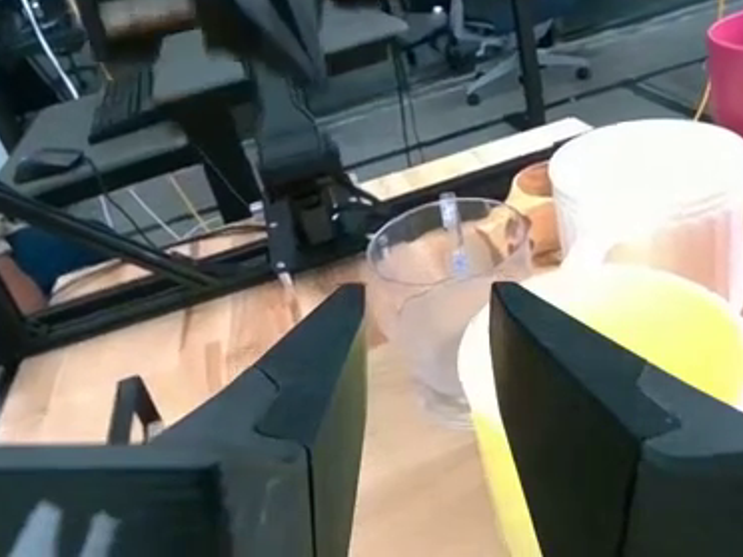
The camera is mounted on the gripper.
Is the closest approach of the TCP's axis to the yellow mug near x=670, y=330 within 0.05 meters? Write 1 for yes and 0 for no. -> 0
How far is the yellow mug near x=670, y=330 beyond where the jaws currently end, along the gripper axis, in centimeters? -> I'd say 8.8 centimeters.
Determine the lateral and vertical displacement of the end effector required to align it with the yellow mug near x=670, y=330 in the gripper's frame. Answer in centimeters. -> Move 8.7 centimeters right and 6.0 centimeters down.
